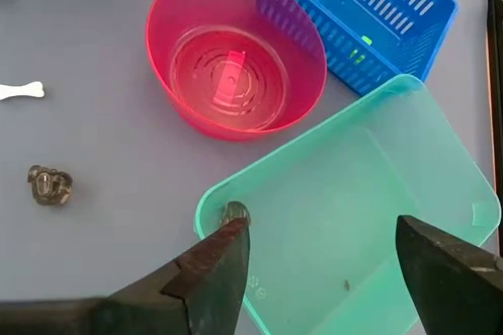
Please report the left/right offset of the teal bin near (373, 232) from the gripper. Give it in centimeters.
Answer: 6 cm right
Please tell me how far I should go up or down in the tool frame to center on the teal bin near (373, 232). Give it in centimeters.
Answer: 8 cm down
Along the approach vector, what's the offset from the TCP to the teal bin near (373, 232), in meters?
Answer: 0.14 m
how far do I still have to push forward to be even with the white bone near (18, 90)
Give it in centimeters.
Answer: 10 cm
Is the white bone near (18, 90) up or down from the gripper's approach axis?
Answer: up
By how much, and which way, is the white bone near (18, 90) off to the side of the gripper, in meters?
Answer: 0.17 m left
